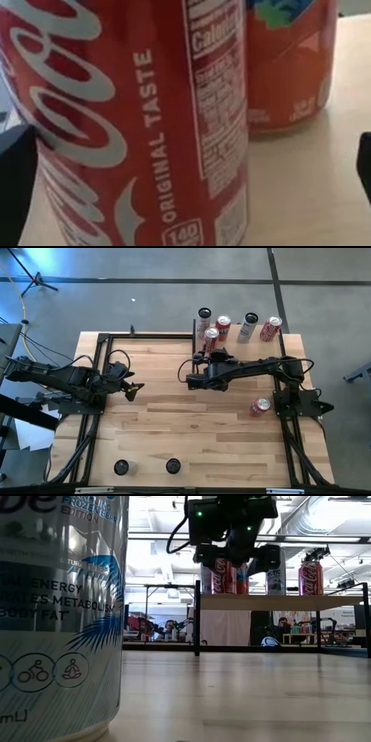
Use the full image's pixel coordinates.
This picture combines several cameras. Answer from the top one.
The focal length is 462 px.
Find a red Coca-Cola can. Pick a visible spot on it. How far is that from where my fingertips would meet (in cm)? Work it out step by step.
Where the fingertips would meet: pixel (209, 149), depth ~ 10.9 cm
Red Coca-Cola can: pixel (115, 57), depth ~ 9.1 cm
Ahead = object depth - fingertip depth = 9.1 - 10.9 = -1.8 cm
Right of the fingertips ~ -2.0 cm
Down from the fingertips ~ -2.1 cm
Distance = sqrt(ahead**2 + right**2 + down**2) = sqrt((-1.8)**2 + (-2.0)**2 + (-2.1)**2) = 3.4 cm
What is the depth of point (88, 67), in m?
0.09
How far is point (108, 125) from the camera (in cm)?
10.0
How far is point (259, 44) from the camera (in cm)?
17.1
